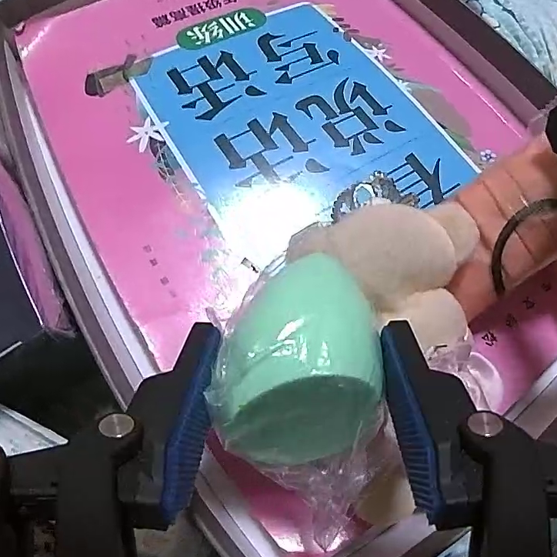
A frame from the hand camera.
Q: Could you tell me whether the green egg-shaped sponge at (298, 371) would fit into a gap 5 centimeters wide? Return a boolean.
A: true
